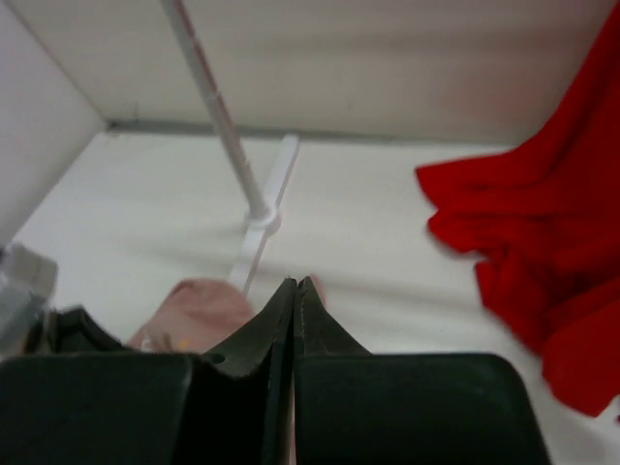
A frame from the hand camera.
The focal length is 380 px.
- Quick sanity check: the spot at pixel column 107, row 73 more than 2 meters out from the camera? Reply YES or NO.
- NO
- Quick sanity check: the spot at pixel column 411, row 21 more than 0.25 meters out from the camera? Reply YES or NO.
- YES
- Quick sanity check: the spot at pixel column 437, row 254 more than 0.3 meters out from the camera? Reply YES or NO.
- YES
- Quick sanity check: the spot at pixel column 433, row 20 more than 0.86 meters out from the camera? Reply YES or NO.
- NO
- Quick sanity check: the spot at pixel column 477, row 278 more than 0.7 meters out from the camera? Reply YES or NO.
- NO
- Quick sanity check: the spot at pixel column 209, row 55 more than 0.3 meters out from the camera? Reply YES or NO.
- YES
